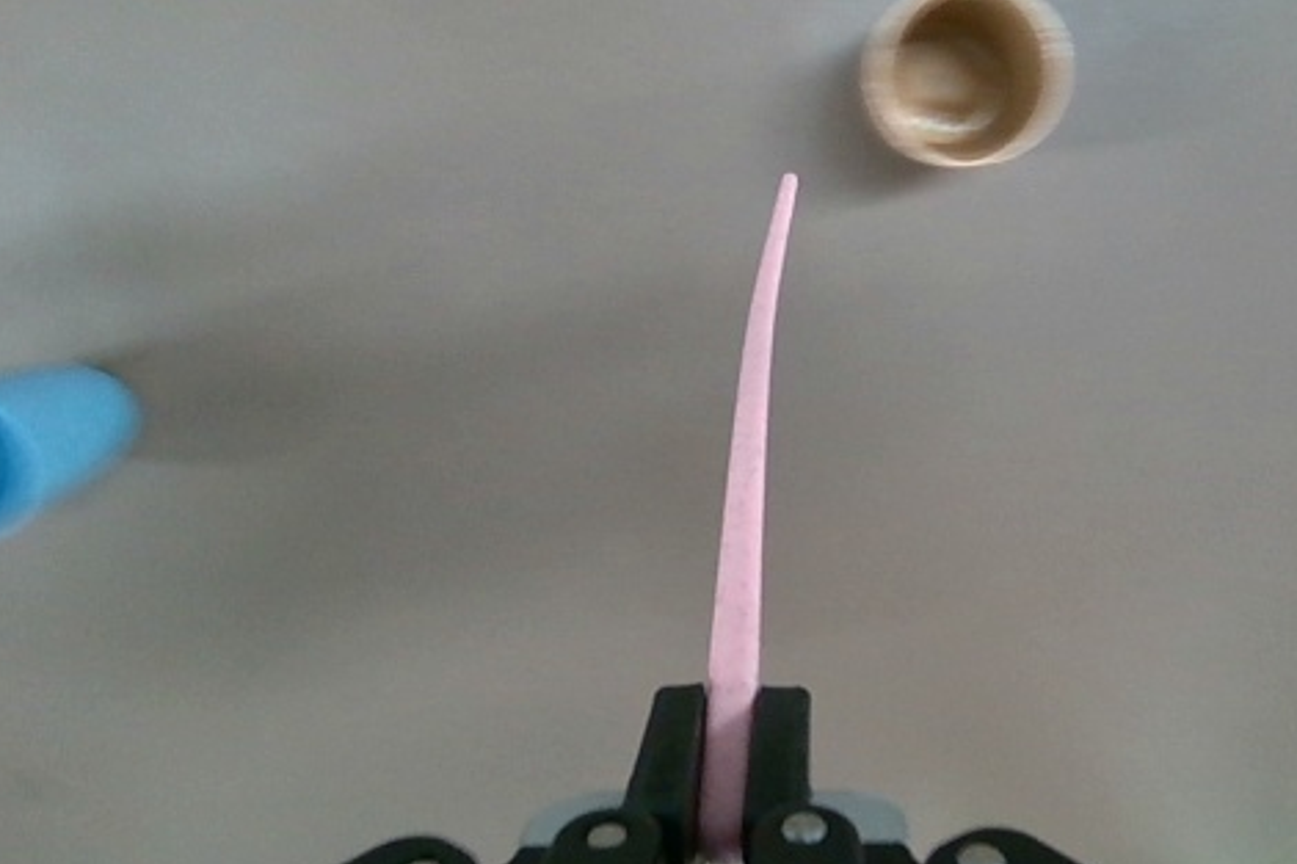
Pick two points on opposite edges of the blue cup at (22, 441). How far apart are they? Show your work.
Actual span ≈ 7.3 cm
Endpoints: (13, 375), (33, 514)
Span in the image = √((33 − 13)² + (514 − 375)²) = 140 px
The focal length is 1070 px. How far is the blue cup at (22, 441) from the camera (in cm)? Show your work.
Distance from the camera = focal length × actual span / span in the image = 1070 × 7.3 / 140 = 55.8 cm
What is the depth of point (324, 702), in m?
0.669
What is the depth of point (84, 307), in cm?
61.3
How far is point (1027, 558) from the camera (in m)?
0.639
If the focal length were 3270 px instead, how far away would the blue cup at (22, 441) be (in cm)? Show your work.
Distance from the camera = focal length × actual span / span in the image = 3270 × 7.3 / 140 = 170.5 cm
